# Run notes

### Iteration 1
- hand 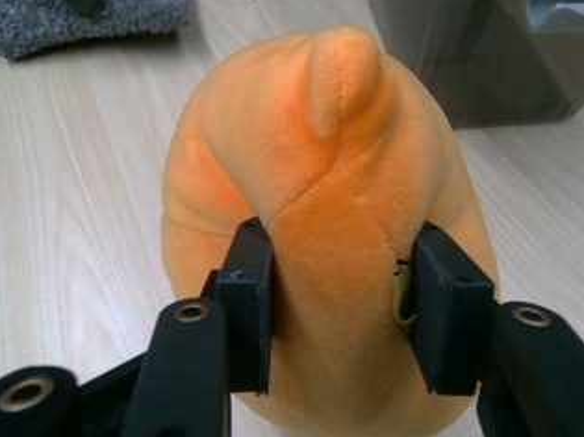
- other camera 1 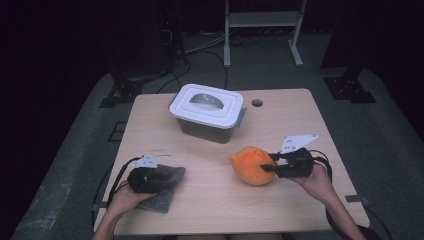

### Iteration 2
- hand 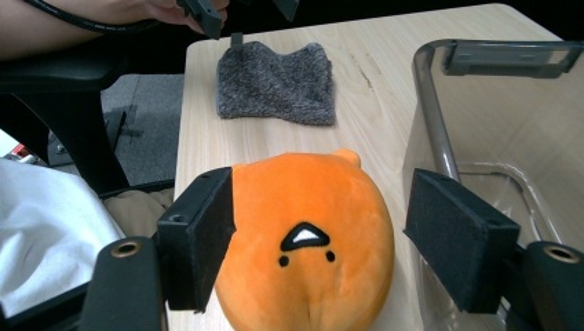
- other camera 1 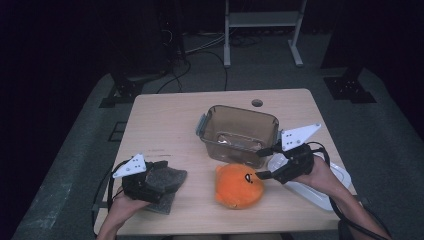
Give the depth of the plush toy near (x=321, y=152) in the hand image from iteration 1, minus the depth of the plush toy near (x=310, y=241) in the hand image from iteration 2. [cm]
-8.2 cm.
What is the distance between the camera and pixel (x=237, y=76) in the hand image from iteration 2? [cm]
About 37.9 cm.
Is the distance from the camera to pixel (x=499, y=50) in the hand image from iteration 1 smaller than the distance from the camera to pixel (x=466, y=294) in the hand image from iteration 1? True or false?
False.
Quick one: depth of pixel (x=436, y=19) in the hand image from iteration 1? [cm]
About 22.5 cm.
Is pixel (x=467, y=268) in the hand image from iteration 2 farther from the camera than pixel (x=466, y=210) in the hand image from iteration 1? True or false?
False.
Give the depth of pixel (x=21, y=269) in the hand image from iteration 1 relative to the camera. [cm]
About 21.8 cm.
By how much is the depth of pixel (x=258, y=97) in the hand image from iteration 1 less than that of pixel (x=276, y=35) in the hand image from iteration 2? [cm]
44.3 cm.
